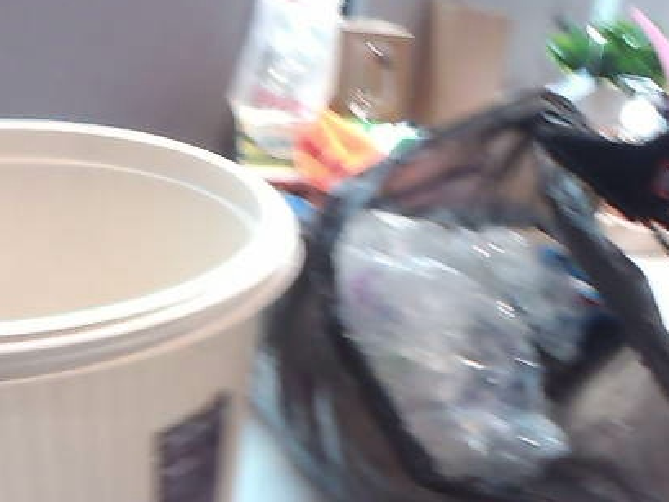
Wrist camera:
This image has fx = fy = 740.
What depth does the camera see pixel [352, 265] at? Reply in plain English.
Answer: Pixel [352, 265] appears at a camera distance of 415mm.
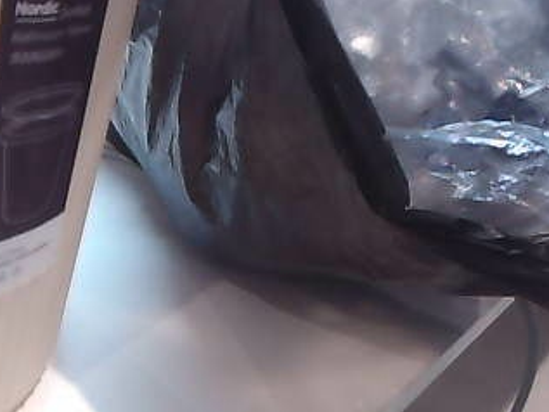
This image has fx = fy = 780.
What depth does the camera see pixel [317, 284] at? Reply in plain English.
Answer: Pixel [317, 284] appears at a camera distance of 455mm.
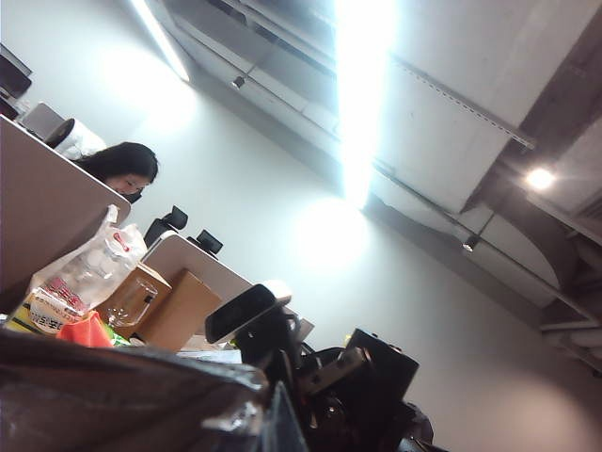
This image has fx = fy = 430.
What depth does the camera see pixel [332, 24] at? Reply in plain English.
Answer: Pixel [332, 24] appears at a camera distance of 2903mm.
